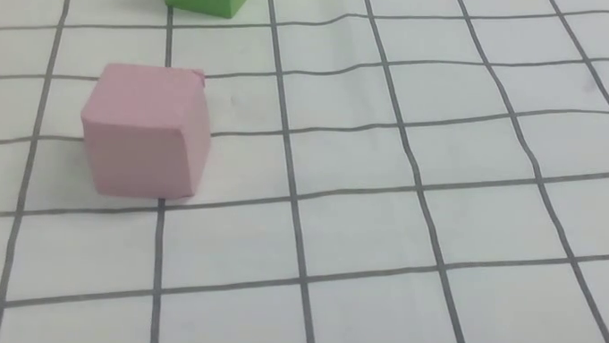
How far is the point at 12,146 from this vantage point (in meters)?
0.362

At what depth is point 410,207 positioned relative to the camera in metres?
0.337

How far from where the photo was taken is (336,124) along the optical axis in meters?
0.377

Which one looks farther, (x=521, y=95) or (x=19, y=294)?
(x=521, y=95)

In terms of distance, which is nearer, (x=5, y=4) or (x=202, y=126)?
(x=202, y=126)

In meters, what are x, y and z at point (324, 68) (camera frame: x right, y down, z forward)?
(0.010, -0.052, 0.412)

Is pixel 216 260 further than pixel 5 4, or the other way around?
pixel 5 4

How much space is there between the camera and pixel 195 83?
13.20 inches

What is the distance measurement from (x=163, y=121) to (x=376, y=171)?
9.4 cm

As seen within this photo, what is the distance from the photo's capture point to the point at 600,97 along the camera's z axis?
397mm

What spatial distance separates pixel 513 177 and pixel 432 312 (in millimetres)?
88

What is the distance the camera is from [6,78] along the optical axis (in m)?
0.400

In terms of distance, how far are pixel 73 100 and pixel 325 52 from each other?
126 mm

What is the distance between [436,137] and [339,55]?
0.259ft

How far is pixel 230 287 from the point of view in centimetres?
30.3

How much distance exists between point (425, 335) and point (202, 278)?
0.086 metres

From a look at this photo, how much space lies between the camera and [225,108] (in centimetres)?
38.6

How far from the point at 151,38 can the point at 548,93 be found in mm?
204

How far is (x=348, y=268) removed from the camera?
12.25 inches

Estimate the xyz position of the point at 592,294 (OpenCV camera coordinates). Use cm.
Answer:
(11.0, 4.7, 30.1)

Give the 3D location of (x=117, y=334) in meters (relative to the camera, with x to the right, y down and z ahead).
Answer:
(-0.065, 0.057, 0.287)
